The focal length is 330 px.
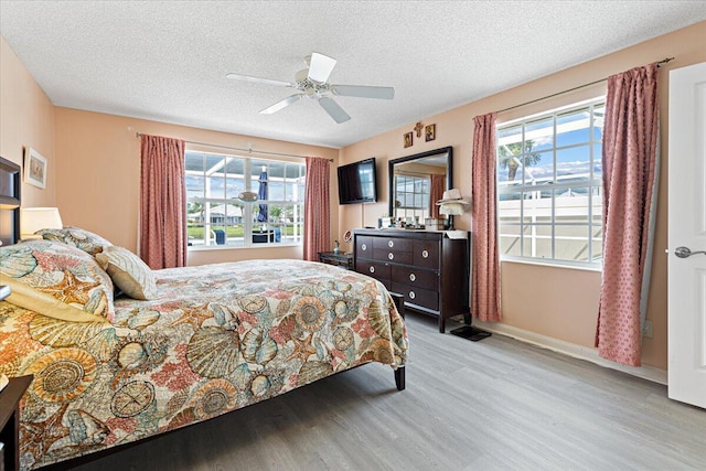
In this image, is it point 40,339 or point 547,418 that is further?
point 547,418

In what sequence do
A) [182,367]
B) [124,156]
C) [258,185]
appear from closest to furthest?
[182,367]
[124,156]
[258,185]

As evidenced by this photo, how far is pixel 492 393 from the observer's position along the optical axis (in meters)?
2.25

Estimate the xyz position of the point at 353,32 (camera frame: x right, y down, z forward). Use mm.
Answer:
(4, -1443, 2326)

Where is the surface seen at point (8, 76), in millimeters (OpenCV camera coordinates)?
(-2617, -1206, 2484)

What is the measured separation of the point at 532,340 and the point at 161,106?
15.4 ft

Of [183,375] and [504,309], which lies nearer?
[183,375]

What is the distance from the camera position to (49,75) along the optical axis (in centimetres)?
298

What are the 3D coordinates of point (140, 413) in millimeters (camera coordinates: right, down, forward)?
(-910, 761, 1402)

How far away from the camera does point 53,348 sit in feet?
4.14

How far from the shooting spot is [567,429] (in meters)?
1.85

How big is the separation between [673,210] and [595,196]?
717 millimetres

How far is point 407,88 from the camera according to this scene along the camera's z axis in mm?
3318

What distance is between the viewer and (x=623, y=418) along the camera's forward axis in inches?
76.7

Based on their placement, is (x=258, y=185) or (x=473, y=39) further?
(x=258, y=185)

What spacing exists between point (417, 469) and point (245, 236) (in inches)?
165

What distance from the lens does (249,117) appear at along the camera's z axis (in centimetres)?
413

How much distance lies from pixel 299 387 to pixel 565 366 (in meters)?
2.15

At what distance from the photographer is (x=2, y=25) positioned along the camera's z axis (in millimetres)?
2238

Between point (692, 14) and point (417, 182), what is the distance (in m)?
2.70

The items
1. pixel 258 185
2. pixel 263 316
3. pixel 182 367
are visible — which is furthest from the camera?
pixel 258 185

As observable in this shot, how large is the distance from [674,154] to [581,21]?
1.08 meters

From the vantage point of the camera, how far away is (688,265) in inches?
82.2
